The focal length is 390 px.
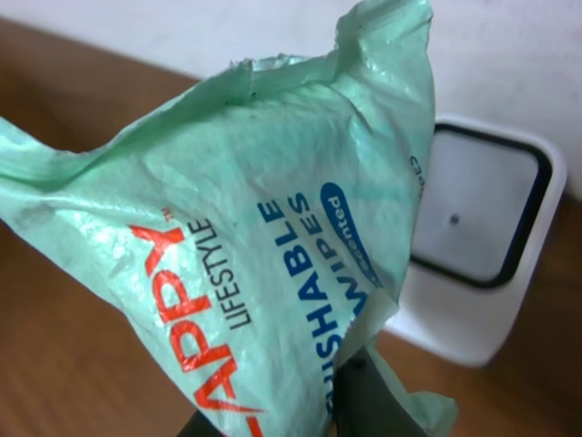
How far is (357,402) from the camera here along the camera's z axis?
0.062 m

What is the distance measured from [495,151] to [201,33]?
0.274m

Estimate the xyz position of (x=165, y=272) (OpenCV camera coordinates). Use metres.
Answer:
(-0.020, 0.009, 0.062)

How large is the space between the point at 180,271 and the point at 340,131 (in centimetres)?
4.7

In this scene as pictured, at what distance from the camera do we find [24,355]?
287mm

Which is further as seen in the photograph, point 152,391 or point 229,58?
point 229,58

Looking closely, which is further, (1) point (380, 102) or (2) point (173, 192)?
(1) point (380, 102)

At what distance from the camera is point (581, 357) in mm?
234

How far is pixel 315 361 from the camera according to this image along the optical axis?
0.064m

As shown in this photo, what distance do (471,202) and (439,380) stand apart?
112 millimetres

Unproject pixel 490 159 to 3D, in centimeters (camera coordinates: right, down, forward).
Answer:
(10.6, -3.1, 21.0)

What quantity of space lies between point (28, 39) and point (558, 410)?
690mm

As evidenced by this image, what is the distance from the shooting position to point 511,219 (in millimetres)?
197

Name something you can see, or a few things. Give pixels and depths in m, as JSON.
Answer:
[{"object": "wipes packet", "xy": [238, 206], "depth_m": 0.067}]

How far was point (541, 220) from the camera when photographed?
192 mm

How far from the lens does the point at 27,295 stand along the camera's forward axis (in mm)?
313

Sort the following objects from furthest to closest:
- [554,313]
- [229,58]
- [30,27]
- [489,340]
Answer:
[30,27] → [229,58] → [554,313] → [489,340]

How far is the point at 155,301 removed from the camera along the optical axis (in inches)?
2.42
